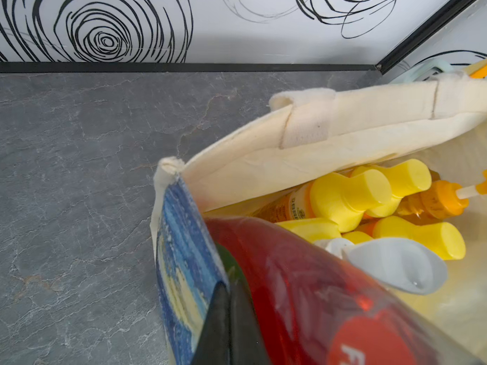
<question>Starting from the middle of the photo, should the arm slide left or right to touch the bag seen at (463, 123)?</question>
<answer>right</answer>
<question>If the small yellow bottle seen at (440, 237) tows the red bottle seen at (331, 318) behind it, which way is the pair heading in the image, right or left?</question>
<answer>right</answer>
<question>If the yellow cap seen at (317, 228) should be pushed away from the small yellow bottle seen at (440, 237), do the fingers go on its right or left side in the camera image?</question>
<answer>right</answer>
<question>If the gripper visits the yellow cap seen at (317, 228) and then comes home, is the homeward part of the trip rightward as seen from the wrist camera?</question>
<answer>no</answer>
<question>Is it true that the red bottle seen at (331, 318) is anywhere but the right half of the image?</question>
<answer>no</answer>
